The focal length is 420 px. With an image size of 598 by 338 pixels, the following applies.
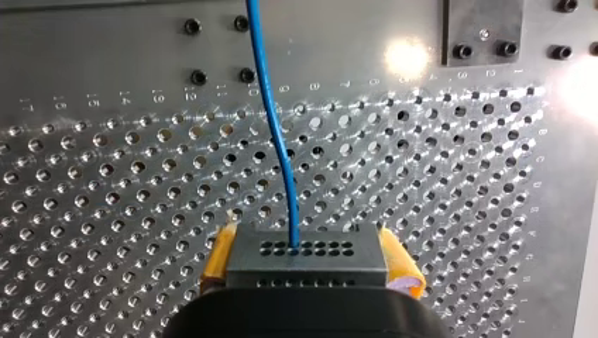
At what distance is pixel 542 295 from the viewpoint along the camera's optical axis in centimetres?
34.6

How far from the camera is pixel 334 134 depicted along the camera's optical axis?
29.2 centimetres

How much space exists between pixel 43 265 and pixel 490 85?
33.1 centimetres

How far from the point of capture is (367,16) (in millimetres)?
269

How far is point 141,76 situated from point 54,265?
146 millimetres

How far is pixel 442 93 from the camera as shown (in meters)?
0.289

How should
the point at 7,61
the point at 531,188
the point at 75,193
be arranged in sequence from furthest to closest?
the point at 531,188 > the point at 75,193 > the point at 7,61

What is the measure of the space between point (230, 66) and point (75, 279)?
0.606 ft

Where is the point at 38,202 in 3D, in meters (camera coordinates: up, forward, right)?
(-0.014, 0.281, -0.173)

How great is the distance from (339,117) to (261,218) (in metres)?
0.090

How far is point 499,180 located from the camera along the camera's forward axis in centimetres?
31.3

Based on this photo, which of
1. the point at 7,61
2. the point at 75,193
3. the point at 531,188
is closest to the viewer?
the point at 7,61

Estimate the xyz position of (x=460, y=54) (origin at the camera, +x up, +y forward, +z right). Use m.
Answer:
(0.081, 0.273, 0.102)

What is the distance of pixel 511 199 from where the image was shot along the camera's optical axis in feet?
1.043

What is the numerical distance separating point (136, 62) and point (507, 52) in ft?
0.767

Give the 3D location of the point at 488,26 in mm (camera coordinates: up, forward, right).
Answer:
(99, 274, 120)

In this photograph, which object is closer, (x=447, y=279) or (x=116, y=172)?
(x=116, y=172)

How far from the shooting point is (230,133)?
282 millimetres

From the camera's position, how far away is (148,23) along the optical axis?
0.257 m

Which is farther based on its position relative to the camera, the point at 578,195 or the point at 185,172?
the point at 578,195

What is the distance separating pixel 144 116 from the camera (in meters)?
0.273

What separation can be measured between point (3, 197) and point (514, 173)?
352mm

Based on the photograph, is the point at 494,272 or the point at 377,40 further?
the point at 494,272
